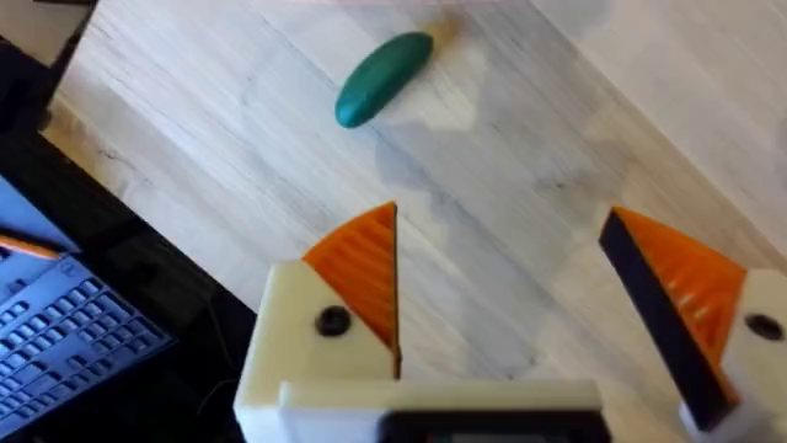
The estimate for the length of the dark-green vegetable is 9 cm.
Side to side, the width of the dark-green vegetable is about 4 cm.
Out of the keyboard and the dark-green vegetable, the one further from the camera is the keyboard.
